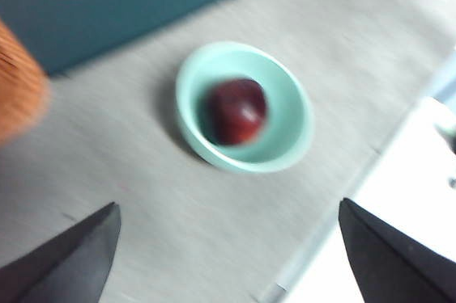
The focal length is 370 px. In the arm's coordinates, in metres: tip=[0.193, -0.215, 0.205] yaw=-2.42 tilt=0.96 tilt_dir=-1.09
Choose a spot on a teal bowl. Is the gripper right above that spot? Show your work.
Teal bowl: at (282, 144)
Going straight down, the gripper lands at: (151, 289)
Gap right in the picture ~ 0.099 m
Gap up in the picture ~ 0.118 m
Picture right, in the arm's axes = (cos(yaw), sin(yaw)) = (cos(-2.42), sin(-2.42)) = (-0.751, -0.661)
Picture up, in the arm's axes = (-sin(yaw), cos(yaw)) = (0.661, -0.751)
Move = gap right * picture right + gap up * picture up = 0.099 * (-0.751, -0.661) + 0.118 * (0.661, -0.751) = (0.004, -0.154) m
Target = tip + move = (0.193, -0.215) + (0.004, -0.154) = (0.197, -0.369) m
Distance to move = sqrt(0.004**2 + (-0.154)**2) = 0.154 m
Lined up (within 0.02 m)? 0.154 >= 0.02, so no
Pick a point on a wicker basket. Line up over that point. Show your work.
Wicker basket: at (6, 82)
Going straight down, the gripper lands at: (151, 289)
Gap right in the picture ~ -0.118 m
Gap up in the picture ~ 0.113 m
Picture right, in the arm's axes = (cos(yaw), sin(yaw)) = (cos(-2.42), sin(-2.42)) = (-0.751, -0.661)
Picture up, in the arm's axes = (-sin(yaw), cos(yaw)) = (0.661, -0.751)
Move = gap right * picture right + gap up * picture up = -0.118 * (-0.751, -0.661) + 0.113 * (0.661, -0.751) = (0.163, -0.007) m
Target = tip + move = (0.193, -0.215) + (0.163, -0.007) = (0.356, -0.222) m
Distance to move = sqrt(0.163**2 + (-0.007)**2) = 0.163 m
Lined up already (within 0.02 m)? 0.163 >= 0.02, so no
